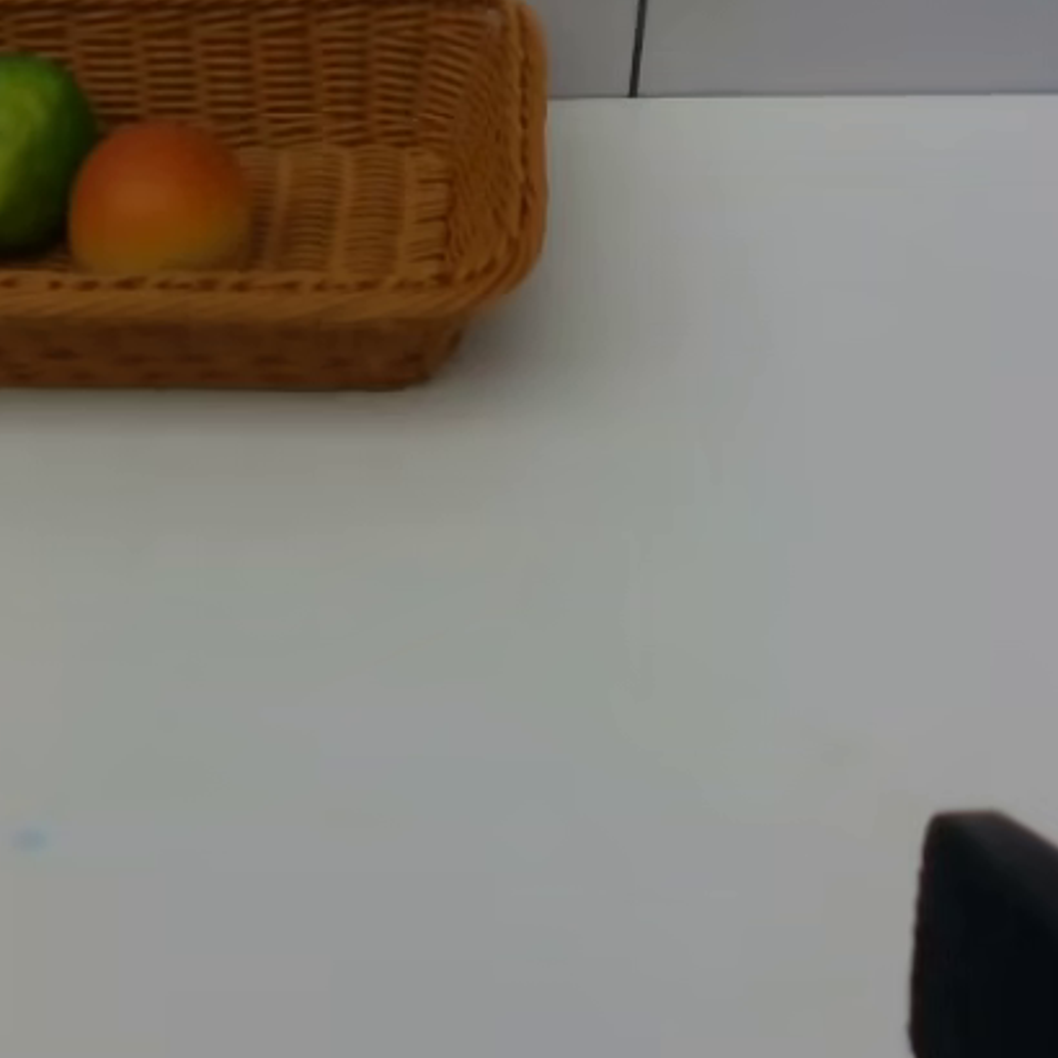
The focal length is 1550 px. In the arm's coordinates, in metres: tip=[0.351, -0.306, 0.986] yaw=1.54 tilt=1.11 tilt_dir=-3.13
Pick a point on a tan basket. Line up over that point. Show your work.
Tan basket: at (460, 218)
Going straight down, the gripper lands: below the picture
Gap right in the picture ~ 0.026 m
Gap up in the picture ~ 0.380 m
Picture right, in the arm's axes = (cos(yaw), sin(yaw)) = (cos(1.54), sin(1.54)) = (0.031, 1.000)
Picture up, in the arm's axes = (-sin(yaw), cos(yaw)) = (-1.000, 0.031)
Move = gap right * picture right + gap up * picture up = 0.026 * (0.031, 1.000) + 0.380 * (-1.000, 0.031) = (-0.379, 0.038) m
New position = tip + move = (0.351, -0.306) + (-0.379, 0.038) = (-0.028, -0.268) m
Distance to move = sqrt((-0.379)**2 + 0.038**2) = 0.381 m
Lined up before the move (within 0.02 m)? 0.381 >= 0.02, so no
